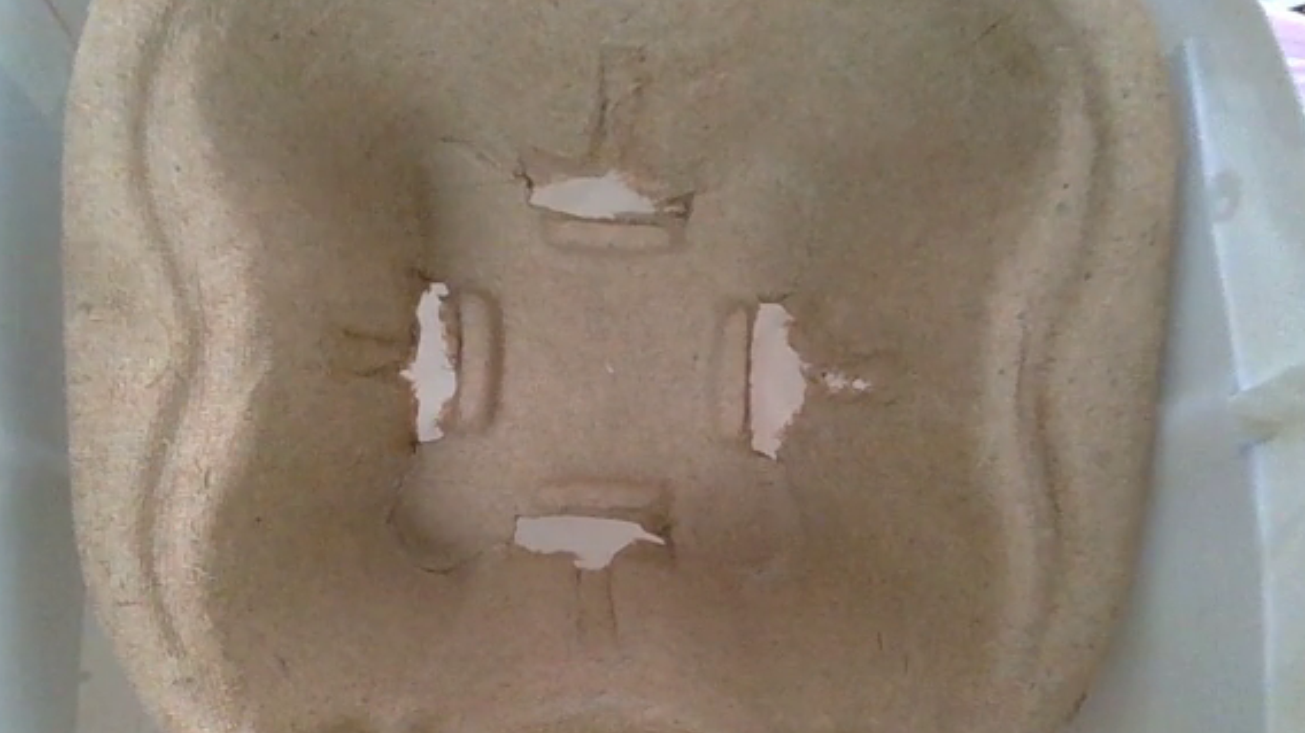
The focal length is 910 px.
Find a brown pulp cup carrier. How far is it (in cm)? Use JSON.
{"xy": [609, 403], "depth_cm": 12.1}
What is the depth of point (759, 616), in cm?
11.0
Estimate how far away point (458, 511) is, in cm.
11.9
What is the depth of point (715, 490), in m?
0.120
